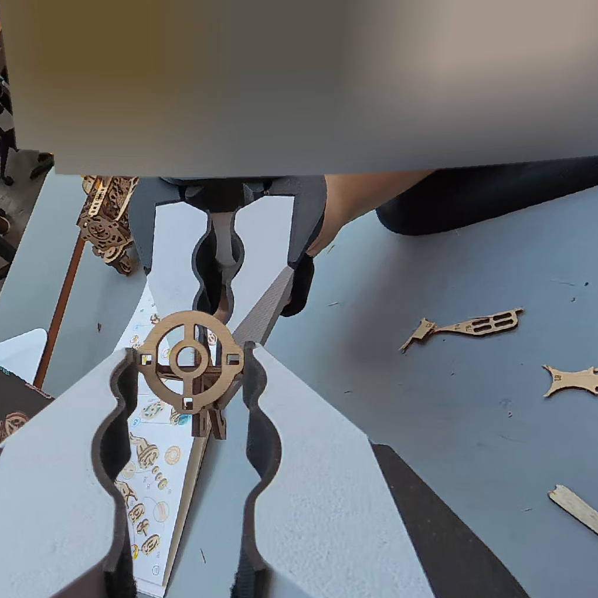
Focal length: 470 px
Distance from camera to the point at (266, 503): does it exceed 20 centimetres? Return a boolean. false
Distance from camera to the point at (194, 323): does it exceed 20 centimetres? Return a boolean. false
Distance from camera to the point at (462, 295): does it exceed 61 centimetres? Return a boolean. false
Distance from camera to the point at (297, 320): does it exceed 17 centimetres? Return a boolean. true
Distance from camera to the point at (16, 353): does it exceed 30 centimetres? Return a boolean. true
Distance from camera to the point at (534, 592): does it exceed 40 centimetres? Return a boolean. false
